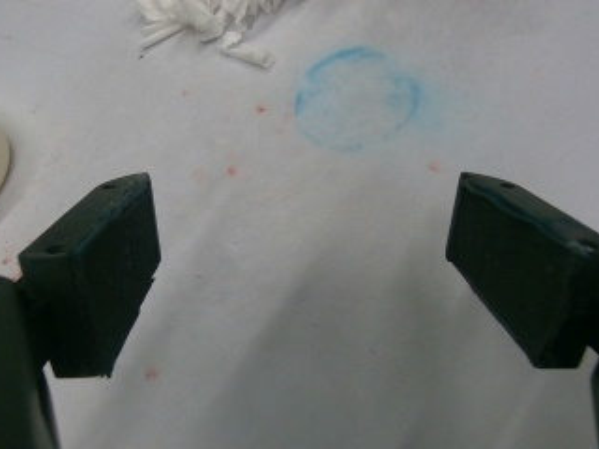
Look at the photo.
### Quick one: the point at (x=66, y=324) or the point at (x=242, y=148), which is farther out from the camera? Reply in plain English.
I think the point at (x=242, y=148).

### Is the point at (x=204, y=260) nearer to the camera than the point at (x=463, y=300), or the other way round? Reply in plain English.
That's the point at (x=463, y=300).

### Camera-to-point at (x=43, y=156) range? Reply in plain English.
Depth: 7.4 in.

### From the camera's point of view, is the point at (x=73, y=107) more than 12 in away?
no

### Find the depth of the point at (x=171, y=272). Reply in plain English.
Roughly 5.5 in from the viewpoint.

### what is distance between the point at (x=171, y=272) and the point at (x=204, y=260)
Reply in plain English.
Approximately 0.5 in.

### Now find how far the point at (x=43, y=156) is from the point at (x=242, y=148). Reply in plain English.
My estimate is 4.1 in.

